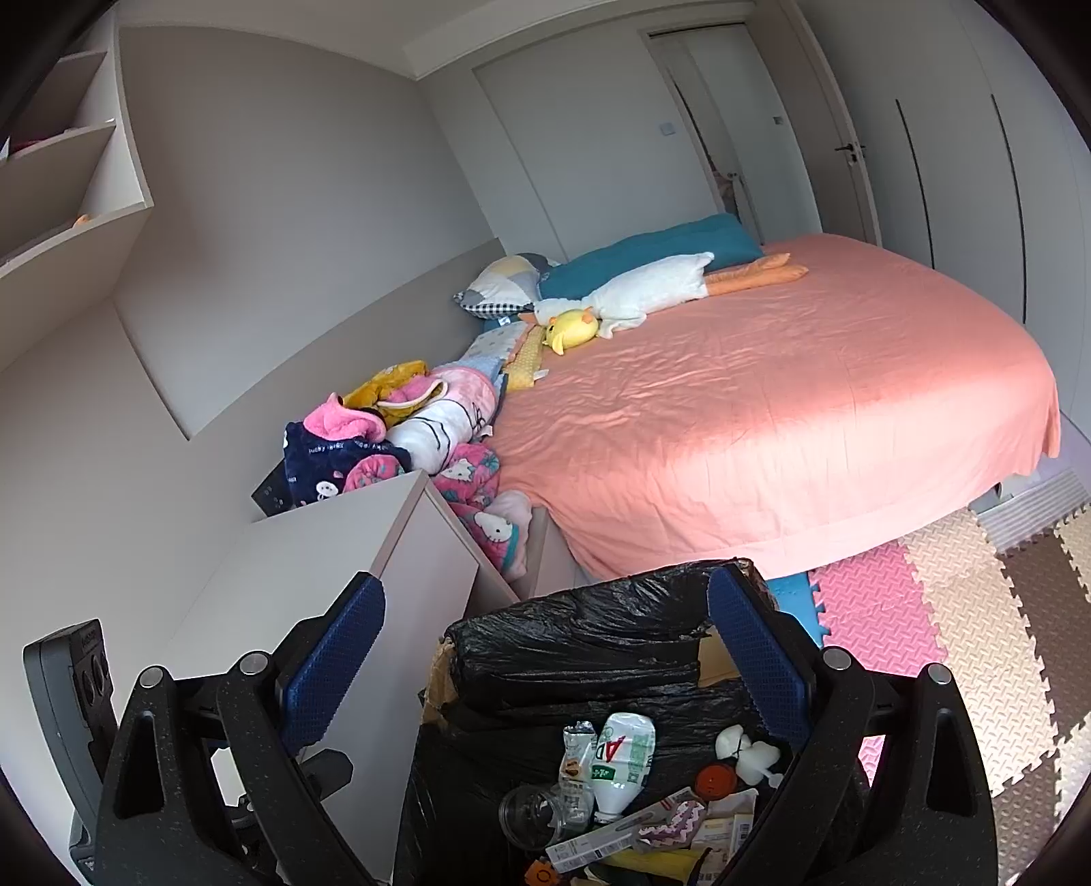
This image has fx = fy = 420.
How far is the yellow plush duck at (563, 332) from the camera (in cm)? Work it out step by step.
Actual size ≈ 20.8 cm
Edge pixels: (545, 342), (594, 317)
Size in the image = sqrt((594 - 545)^2 + (342 - 317)^2) = 55 px
Distance = focal length * actual size / size in the image = 420 * 20.8 / 55 = 158.8 cm
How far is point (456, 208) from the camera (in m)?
2.153
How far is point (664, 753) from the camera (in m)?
0.380
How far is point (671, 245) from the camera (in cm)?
159.4
